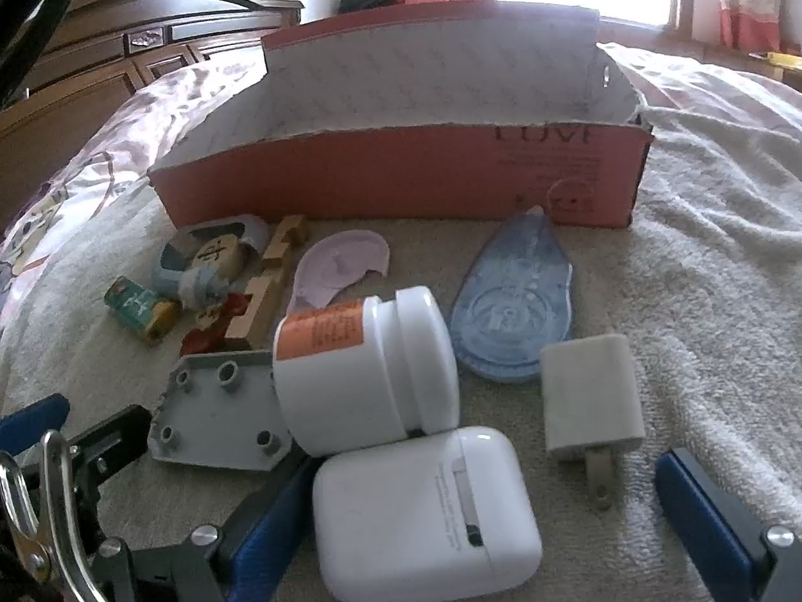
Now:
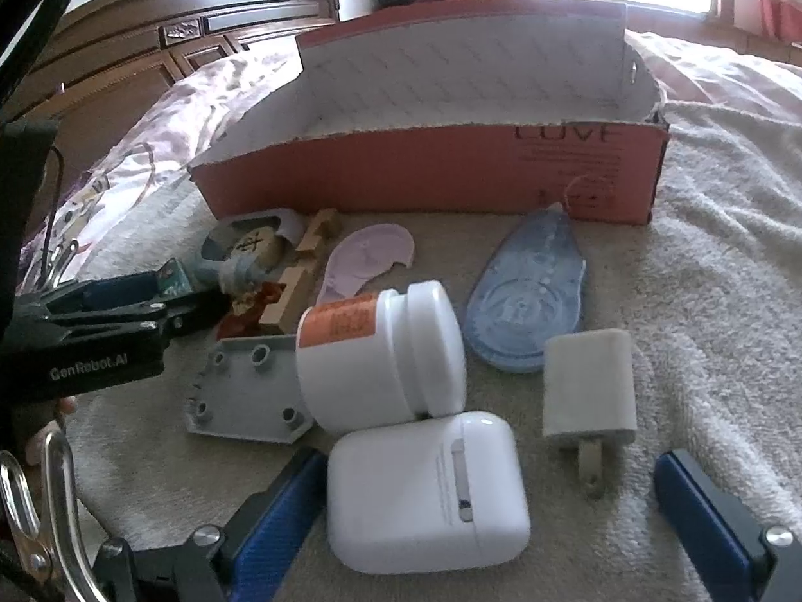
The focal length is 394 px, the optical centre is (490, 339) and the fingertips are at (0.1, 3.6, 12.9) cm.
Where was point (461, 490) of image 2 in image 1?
[467, 512]
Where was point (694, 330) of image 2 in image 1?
[682, 332]
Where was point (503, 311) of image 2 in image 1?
[490, 319]
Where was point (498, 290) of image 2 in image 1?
[483, 298]
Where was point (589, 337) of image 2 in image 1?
[586, 344]
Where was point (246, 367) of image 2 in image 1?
[213, 387]
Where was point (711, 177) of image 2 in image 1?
[684, 180]
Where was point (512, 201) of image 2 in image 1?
[488, 206]
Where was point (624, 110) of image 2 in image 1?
[596, 115]
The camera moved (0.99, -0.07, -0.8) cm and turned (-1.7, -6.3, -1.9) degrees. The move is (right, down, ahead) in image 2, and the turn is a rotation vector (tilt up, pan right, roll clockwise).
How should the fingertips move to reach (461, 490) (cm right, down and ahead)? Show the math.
Same point in image 1: (467, 512)
Lens distortion: small
Corrected for the turn = (467, 512) rotated by (1.7, 6.3, 1.9) degrees = (505, 498)
Parallax in x = 505 - 461 = 44 px
Pixels from centre = 505 - 490 = 15 px
Depth = (focal length * move right - pixels from centre * move ahead) / parallax = (394 * 0.99 - 15 * (-0.8)) / 44 = (390.06 - (-12)) / 44 = 402.06 / 44 = 9.1 cm
Right of the camera: about -0.7 cm
Down from the camera: about 3.7 cm
From the fingertips = (right, down, depth) - fingertips = (-0.7, 3.7, 9.1) - (0.1, 3.6, 12.9) = (-0.8, 0.1, -3.8) cm
Would the fingertips close on that exact spot? maybe
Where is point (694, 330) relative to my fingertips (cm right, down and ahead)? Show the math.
Same point in image 1: (682, 332)
Lens distortion: noticeable, but triangulation still works here
Corrected for the turn = (682, 332) rotated by (1.7, 6.3, 1.9) degrees = (739, 327)
Parallax in x = 739 - 694 = 45 px
Pixels from centre = 739 - 490 = 249 px
Depth = (focal length * move right - pixels from centre * move ahead) / parallax = (394 * 0.99 - 249 * (-0.8)) / 45 = (390.06 - (-199.2)) / 45 = 589.26 / 45 = 13.1 cm
Right of the camera: about 7.5 cm
Down from the camera: about -0.3 cm
From the fingertips = (right, down, depth) - fingertips = (7.5, -0.3, 13.1) - (0.1, 3.6, 12.9) = (7.4, -3.9, 0.2) cm
Would the fingertips close on that exact spot? no
